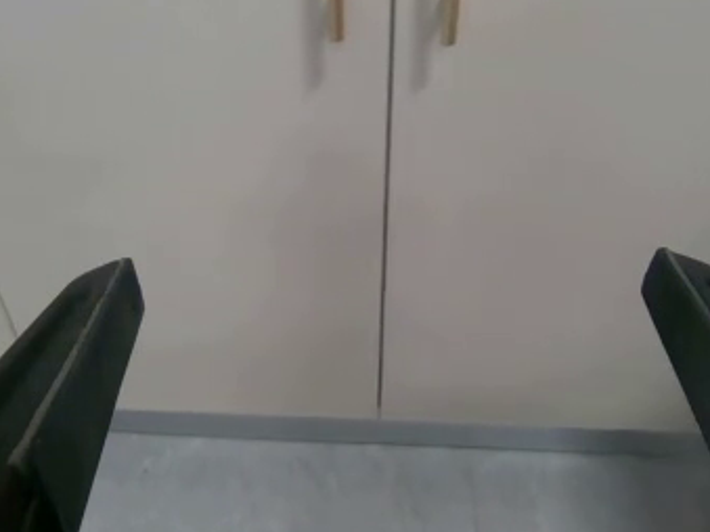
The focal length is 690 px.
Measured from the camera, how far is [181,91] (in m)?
0.573

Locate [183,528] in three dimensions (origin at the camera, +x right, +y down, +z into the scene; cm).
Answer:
(-21.3, 32.4, 81.2)

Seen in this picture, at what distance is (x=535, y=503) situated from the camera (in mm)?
842

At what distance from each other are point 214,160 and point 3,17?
198 millimetres

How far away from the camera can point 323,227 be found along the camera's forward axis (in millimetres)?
648

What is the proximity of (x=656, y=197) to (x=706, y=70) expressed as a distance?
0.116 metres

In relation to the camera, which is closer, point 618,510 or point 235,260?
point 235,260

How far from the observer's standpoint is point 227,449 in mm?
904

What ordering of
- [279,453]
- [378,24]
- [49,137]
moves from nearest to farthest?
[378,24] < [49,137] < [279,453]

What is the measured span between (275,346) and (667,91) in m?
0.449

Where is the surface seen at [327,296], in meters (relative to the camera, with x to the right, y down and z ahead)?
(-0.030, 0.032, 0.697)

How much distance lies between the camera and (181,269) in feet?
2.248

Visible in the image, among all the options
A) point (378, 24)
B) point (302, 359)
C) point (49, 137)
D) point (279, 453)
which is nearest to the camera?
point (378, 24)

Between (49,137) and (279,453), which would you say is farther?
(279,453)

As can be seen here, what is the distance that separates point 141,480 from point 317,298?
1.249ft

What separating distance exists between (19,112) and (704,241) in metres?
0.625

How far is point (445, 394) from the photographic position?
0.777m

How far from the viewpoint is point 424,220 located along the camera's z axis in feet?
2.093

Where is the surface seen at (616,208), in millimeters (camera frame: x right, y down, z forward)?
(233, -51, 616)

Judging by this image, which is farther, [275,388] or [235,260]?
[275,388]

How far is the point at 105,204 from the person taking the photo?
643 mm

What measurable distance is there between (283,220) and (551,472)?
1.666 feet

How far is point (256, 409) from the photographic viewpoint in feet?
2.641
